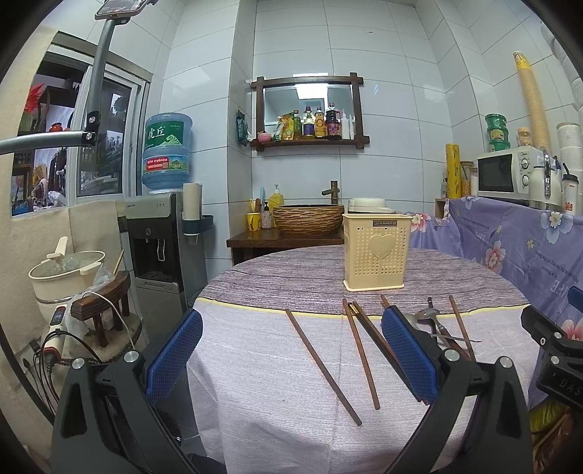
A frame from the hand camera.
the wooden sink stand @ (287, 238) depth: 108.8 cm
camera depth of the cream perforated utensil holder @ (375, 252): 43.0 cm
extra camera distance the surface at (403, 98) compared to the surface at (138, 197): 33.2 cm
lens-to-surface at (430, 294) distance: 40.2 cm
